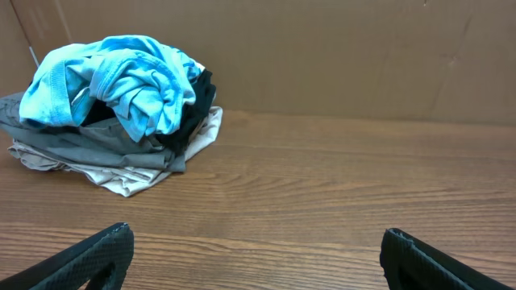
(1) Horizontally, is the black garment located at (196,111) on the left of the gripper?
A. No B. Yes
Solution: B
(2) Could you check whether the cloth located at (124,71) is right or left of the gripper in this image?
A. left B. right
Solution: A
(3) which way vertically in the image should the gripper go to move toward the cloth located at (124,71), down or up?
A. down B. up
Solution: B
